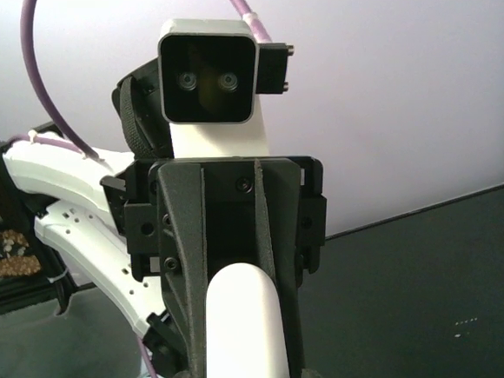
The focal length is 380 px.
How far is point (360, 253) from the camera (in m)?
0.681
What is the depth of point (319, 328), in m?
0.554
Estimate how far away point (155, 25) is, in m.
0.601
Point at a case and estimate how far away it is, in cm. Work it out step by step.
Position in the image: (244, 338)
Edge pixels: (206, 326), (282, 326)
Apparent size = 282 − 206 = 76 px
Actual size ≈ 2.2 cm
Depth = focal length × actual size ÷ apparent size = 380 × 2.2 ÷ 76 = 11.0 cm
